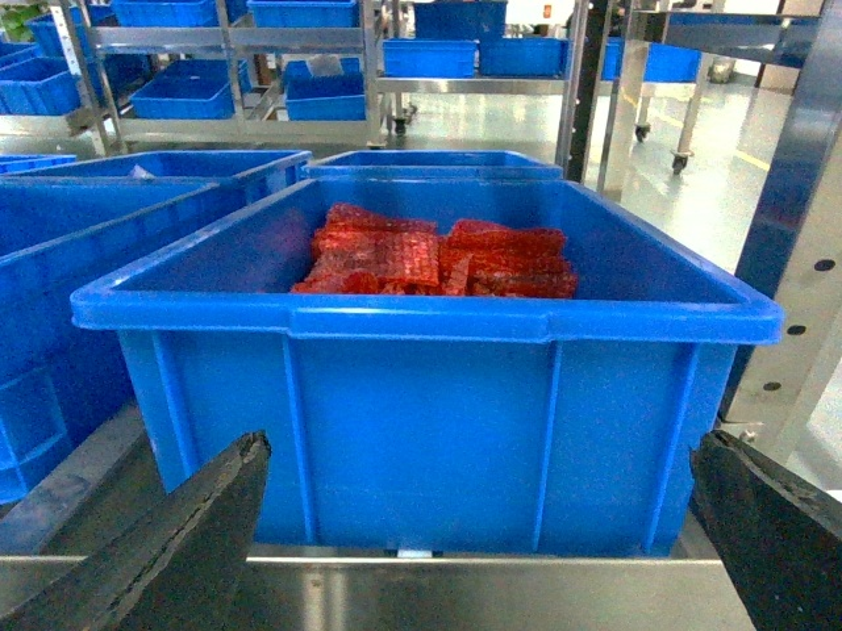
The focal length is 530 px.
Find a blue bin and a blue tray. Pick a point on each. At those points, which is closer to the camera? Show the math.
Blue bin: at (430, 423), depth ~ 27.9 cm
Blue tray: at (57, 387), depth ~ 37.7 cm
Comparison: 27.9 < 37.7
Answer: blue bin
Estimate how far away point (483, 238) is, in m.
0.612
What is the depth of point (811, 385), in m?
0.387
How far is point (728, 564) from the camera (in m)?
0.090
